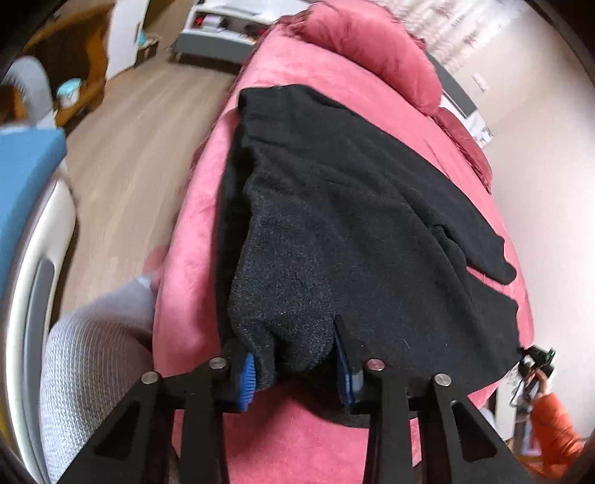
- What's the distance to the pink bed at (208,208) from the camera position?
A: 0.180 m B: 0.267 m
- A: 0.180 m
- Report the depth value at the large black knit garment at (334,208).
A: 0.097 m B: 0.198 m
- B: 0.198 m
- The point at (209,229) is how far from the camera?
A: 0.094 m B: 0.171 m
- B: 0.171 m
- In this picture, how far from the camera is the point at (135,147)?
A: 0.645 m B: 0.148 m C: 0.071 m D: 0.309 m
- A: 0.645 m
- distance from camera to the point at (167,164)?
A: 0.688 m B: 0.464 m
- A: 0.688 m
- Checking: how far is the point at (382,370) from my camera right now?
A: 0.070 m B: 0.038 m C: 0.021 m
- A: 0.070 m
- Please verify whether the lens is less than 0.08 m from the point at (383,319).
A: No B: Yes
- A: No
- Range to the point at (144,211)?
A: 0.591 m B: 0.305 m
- A: 0.591 m
